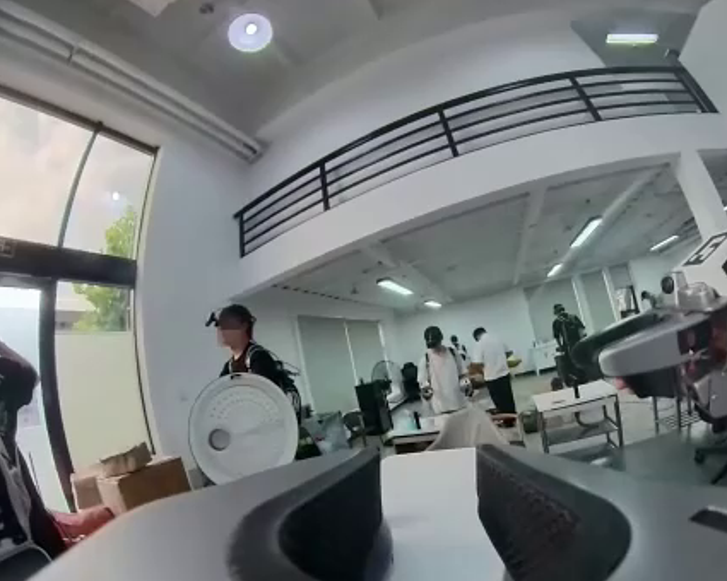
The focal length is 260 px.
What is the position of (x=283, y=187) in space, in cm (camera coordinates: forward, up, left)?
(345.4, 137.7, 109.6)

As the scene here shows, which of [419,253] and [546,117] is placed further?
[419,253]

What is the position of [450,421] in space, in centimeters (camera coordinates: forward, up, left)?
(127.7, -73.8, -46.8)

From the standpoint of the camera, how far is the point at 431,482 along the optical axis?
0.692m

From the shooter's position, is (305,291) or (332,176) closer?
(332,176)

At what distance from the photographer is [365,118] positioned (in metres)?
3.115

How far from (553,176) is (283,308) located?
3.967 m

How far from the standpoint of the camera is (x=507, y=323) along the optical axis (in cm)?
448.6

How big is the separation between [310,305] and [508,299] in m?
3.796

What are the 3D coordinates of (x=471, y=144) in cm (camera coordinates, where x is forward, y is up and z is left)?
(236.0, 154.3, -102.9)

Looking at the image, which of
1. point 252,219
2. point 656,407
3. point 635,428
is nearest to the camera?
point 656,407

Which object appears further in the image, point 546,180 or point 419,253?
point 419,253

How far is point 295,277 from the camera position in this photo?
3.954 metres

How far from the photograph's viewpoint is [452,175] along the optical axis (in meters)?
2.199

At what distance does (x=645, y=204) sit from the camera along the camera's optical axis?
251.7 cm

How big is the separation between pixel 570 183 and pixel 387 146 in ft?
7.120

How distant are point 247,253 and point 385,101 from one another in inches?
105.13

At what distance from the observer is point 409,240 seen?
3365 millimetres

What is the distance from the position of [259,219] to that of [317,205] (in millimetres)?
1033

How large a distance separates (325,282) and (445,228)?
2170 millimetres

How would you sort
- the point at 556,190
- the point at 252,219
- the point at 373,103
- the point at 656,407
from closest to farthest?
the point at 656,407, the point at 556,190, the point at 373,103, the point at 252,219

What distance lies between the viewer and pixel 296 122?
370.2 centimetres

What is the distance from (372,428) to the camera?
4426 millimetres
